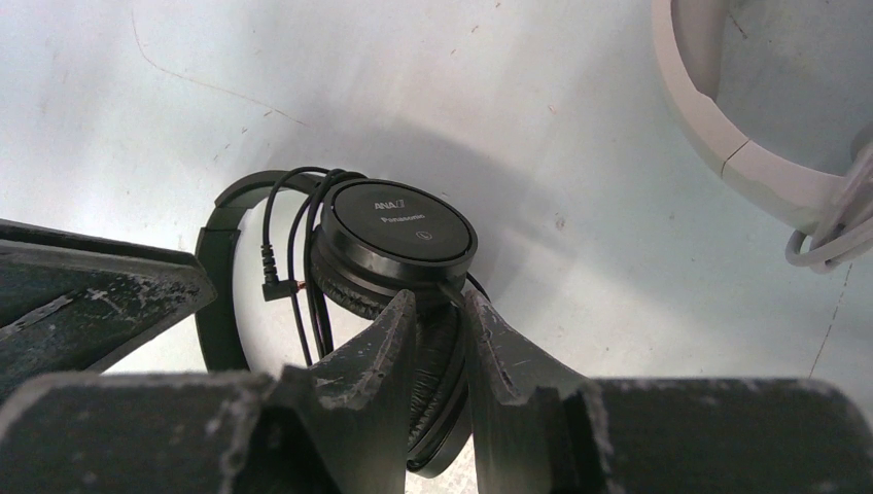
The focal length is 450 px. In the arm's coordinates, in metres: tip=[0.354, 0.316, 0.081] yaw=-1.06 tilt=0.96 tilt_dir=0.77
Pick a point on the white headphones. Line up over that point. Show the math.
White headphones: pixel (819, 201)
Spot straight below the gripper: (454, 296)
Error right in the image ≈ 0.111 m
Error up in the image ≈ 0.030 m
Image right, in the arm's axes = (cos(yaw), sin(yaw)) = (cos(-1.06), sin(-1.06)) = (0.489, -0.872)
Image up, in the arm's axes = (-sin(yaw), cos(yaw)) = (0.872, 0.489)
Move = error right × image right + error up × image up = 0.111 × (0.489, -0.872) + 0.030 × (0.872, 0.489) = (0.080, -0.082) m
Goal = tip + move = (0.354, 0.316) + (0.080, -0.082) = (0.434, 0.234) m
Distance to move = √(0.080² + (-0.082)²) = 0.115 m
Lined up to begin with (within 0.02 m)? 0.115 ≥ 0.02, so no
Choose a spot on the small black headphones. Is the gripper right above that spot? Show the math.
Small black headphones: pixel (392, 239)
Spot straight below the gripper: (454, 296)
Error right in the image ≈ -0.023 m
Error up in the image ≈ 0.022 m
Image right, in the arm's axes = (cos(yaw), sin(yaw)) = (cos(-1.06), sin(-1.06)) = (0.489, -0.872)
Image up, in the arm's axes = (-sin(yaw), cos(yaw)) = (0.872, 0.489)
Move = error right × image right + error up × image up = -0.023 × (0.489, -0.872) + 0.022 × (0.872, 0.489) = (0.008, 0.031) m
Goal = tip + move = (0.354, 0.316) + (0.008, 0.031) = (0.362, 0.347) m
Distance to move = √(0.008² + 0.031²) = 0.032 m
Lined up (within 0.02 m)? 0.032 ≥ 0.02, so no
